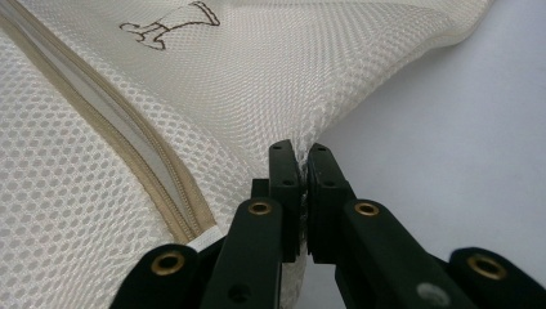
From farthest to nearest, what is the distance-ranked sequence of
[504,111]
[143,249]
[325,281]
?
[504,111]
[325,281]
[143,249]

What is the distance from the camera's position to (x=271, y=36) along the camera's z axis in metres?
0.222

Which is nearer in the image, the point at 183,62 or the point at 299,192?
the point at 299,192

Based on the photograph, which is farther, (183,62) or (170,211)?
(183,62)

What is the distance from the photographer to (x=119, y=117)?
133mm

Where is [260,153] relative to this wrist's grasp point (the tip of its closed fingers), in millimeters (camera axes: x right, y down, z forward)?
(-15, -7, 29)

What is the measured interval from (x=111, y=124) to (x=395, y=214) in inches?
5.80

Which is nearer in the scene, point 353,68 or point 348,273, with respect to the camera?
point 348,273

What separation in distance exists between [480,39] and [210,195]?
0.796ft

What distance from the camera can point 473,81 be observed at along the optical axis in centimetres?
19.2

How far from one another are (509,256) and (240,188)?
0.128m

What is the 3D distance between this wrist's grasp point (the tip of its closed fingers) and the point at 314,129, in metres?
0.020

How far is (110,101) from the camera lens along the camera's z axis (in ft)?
0.454

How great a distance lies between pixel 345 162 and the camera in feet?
0.546

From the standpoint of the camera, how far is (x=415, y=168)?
0.523 ft

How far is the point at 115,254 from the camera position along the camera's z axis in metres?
0.100

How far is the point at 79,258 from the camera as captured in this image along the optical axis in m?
0.102

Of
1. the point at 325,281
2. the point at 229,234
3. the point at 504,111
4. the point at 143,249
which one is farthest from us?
the point at 504,111

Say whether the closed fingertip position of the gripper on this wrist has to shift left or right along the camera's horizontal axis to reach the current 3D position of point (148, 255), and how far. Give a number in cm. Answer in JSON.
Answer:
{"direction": "left", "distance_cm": 3.5}

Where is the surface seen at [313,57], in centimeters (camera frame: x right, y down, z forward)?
(2.8, -6.6, 19.0)

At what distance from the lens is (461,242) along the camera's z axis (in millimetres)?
134

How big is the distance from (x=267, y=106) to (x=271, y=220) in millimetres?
115

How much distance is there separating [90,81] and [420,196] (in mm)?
185

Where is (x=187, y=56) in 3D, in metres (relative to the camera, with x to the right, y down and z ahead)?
(-0.068, -0.078, 0.222)

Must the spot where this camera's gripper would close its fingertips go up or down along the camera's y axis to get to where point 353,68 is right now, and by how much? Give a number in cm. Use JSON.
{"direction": "up", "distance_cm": 4.9}

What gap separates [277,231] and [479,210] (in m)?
0.132

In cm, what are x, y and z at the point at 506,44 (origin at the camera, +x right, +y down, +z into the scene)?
(17.7, -8.3, 21.0)
